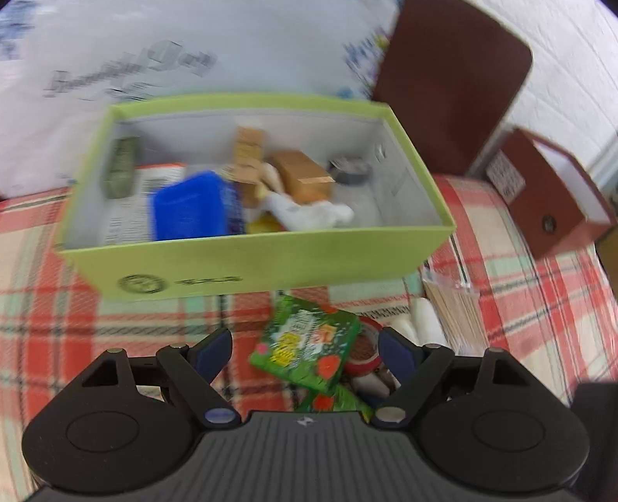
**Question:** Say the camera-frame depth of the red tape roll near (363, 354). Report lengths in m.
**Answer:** 0.193 m

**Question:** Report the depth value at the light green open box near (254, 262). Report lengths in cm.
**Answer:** 18.3 cm

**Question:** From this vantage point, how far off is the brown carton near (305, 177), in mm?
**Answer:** 240 mm

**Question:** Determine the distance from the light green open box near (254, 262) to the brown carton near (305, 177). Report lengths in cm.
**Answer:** 9.6 cm

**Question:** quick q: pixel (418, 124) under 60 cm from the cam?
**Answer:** yes

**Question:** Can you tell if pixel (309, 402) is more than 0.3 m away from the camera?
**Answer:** no

